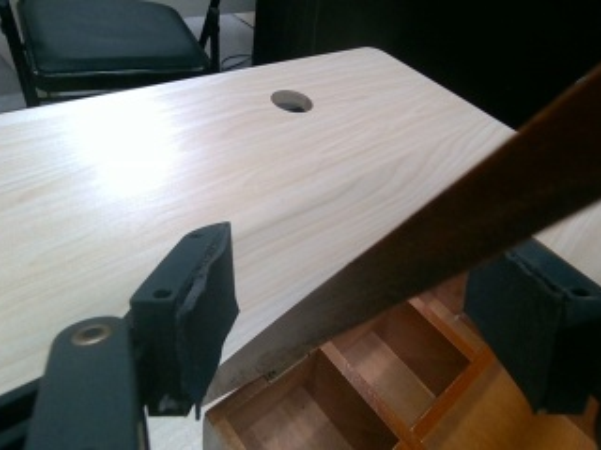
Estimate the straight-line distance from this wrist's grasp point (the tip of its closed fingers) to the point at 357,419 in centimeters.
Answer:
12.9

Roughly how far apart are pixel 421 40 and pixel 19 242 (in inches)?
40.58

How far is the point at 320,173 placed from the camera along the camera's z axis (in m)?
0.39

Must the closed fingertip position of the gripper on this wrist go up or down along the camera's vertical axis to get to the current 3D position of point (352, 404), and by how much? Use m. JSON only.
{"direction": "down", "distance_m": 0.082}

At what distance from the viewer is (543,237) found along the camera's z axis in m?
0.39

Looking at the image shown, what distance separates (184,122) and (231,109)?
5.7 centimetres

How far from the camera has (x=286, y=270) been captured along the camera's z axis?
0.30 meters

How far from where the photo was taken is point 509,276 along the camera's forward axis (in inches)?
3.21

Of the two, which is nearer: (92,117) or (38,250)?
(38,250)

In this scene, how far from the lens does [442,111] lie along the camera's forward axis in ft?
1.77

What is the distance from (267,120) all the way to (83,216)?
0.21 metres

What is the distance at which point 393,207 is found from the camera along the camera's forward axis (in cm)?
37.8

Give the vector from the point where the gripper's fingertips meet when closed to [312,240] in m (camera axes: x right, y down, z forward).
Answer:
(-0.003, 0.005, 0.216)

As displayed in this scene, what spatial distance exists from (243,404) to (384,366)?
0.11 metres

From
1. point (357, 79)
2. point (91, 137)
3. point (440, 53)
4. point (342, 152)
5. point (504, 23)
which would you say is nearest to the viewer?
point (91, 137)

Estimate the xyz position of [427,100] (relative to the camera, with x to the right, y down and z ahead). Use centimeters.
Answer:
(17.4, -17.1, 55.2)

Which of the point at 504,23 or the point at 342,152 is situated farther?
the point at 504,23

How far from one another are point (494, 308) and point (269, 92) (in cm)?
43.8

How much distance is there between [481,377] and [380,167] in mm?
228

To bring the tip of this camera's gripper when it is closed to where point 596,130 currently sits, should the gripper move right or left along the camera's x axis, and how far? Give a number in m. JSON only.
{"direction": "right", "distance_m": 0.020}

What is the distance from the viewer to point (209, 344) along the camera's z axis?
88mm

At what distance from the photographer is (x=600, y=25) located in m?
0.75

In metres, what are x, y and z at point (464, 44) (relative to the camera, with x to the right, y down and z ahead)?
(0.391, -0.431, 0.955)

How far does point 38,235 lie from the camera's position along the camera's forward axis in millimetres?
285

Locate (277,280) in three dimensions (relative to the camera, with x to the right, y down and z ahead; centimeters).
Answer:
(-1.7, 4.0, 29.5)

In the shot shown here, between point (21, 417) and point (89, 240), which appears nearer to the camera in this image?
point (21, 417)

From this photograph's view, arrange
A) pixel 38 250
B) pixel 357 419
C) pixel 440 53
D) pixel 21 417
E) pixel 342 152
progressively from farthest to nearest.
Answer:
pixel 440 53 → pixel 342 152 → pixel 38 250 → pixel 357 419 → pixel 21 417
